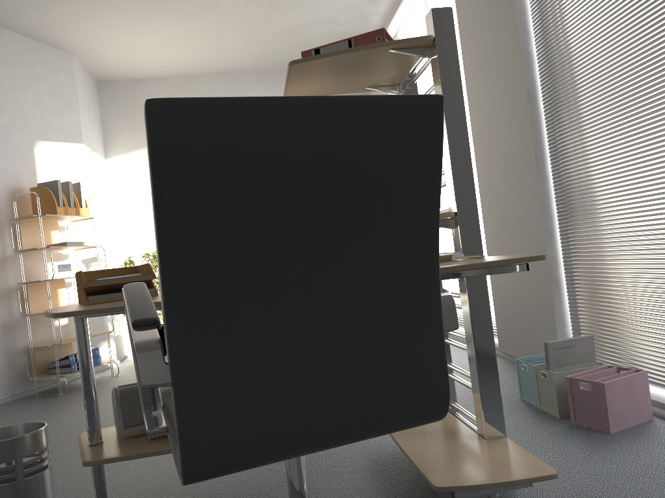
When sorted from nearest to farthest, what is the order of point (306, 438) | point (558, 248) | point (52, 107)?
point (306, 438) < point (558, 248) < point (52, 107)

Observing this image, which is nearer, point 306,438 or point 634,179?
point 306,438

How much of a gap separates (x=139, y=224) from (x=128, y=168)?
621 millimetres

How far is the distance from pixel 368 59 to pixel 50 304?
3.48 m

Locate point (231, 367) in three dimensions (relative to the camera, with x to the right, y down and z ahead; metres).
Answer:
(-0.16, 0.19, 0.91)

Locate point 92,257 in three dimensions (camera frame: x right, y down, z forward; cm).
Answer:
(-224, 8, 539)

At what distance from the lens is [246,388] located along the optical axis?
919mm

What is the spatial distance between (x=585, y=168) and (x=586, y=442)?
1.29m

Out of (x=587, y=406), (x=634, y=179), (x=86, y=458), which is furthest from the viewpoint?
(x=634, y=179)

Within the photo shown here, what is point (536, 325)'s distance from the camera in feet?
10.7

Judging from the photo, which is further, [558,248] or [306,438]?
[558,248]

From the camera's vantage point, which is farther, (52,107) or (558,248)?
(52,107)

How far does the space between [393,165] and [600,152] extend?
2.01 metres

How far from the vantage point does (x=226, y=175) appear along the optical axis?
859 millimetres

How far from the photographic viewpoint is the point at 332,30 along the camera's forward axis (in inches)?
222

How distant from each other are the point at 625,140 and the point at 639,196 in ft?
0.82

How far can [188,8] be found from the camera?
480cm

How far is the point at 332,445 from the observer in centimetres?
99

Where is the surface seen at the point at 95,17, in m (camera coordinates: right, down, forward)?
(-1.96, -1.91, 4.76)

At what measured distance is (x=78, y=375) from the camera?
16.6ft

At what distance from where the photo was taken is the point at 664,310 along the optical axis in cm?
232

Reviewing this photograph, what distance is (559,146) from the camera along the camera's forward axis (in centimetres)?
295

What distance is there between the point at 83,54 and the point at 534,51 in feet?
14.1
